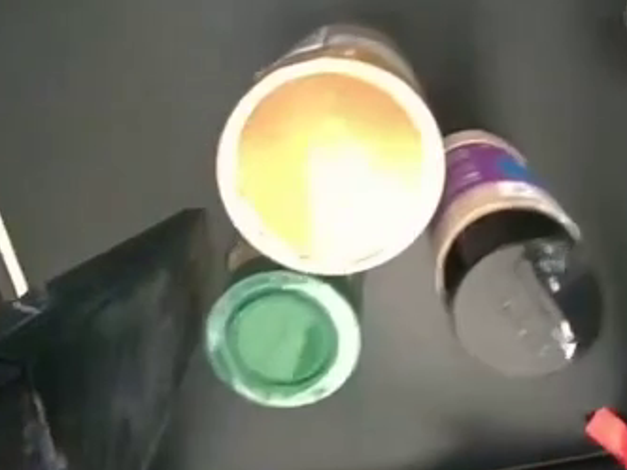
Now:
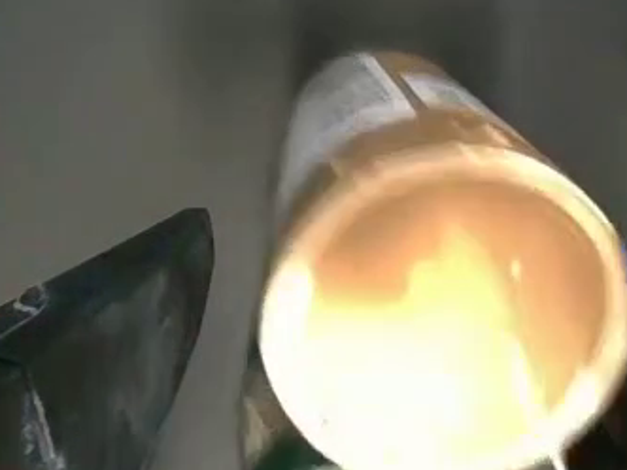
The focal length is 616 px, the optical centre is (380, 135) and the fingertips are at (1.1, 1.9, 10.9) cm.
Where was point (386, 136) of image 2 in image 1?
[299, 63]
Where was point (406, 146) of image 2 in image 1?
[305, 65]
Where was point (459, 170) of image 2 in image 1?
[325, 73]
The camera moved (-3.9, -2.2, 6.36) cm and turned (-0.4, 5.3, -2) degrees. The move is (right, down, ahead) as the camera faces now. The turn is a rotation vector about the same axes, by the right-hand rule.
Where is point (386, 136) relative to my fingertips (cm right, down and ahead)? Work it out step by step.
Match in image 1: (299, 63)
Lens distortion: small
With the camera's turn undone = (299, 63) rotated by (0.4, -5.3, 2) degrees = (243, 54)
Shift in x = 243 - 386 = -143 px
Pixels from centre = 243 - 380 = -137 px
Depth = (focal length · move right - pixels from centre · move ahead) / shift = (616 · (-3.9) - (-137) · 6.36) / (-143) = (-2402.4 - (-871.32)) / (-143) = -1531.08 / (-143) = 10.7 cm
Right of the camera = (x - centre x) · depth / focal length = (386 - 380) · 10.7 / 616 = 0.1 cm
Down from the camera = (y - centre y) · depth / focal length = (136 - 135) · 10.7 / 616 = 0.0 cm
From the fingertips = (right, down, depth) - fingertips = (0.1, 0.0, 10.7) - (1.1, 1.9, 10.9) = (-1.0, -1.9, -0.2) cm
Between the fingers? maybe
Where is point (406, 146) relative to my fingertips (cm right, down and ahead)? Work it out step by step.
Match in image 1: (305, 65)
Lens distortion: small
With the camera's turn undone = (305, 65) rotated by (0.4, -5.3, 2) degrees = (249, 56)
Shift in x = 249 - 406 = -157 px
Pixels from centre = 249 - 380 = -131 px
Depth = (focal length · move right - pixels from centre · move ahead) / shift = (616 · (-3.9) - (-131) · 6.36) / (-157) = (-2402.4 - (-833.16)) / (-157) = -1569.24 / (-157) = 10.0 cm
Right of the camera = (x - centre x) · depth / focal length = (406 - 380) · 10.0 / 616 = 0.4 cm
Down from the camera = (y - centre y) · depth / focal length = (146 - 135) · 10.0 / 616 = 0.2 cm
From the fingertips = (right, down, depth) - fingertips = (0.4, 0.2, 10.0) - (1.1, 1.9, 10.9) = (-0.7, -1.7, -0.9) cm
Between the fingers? no
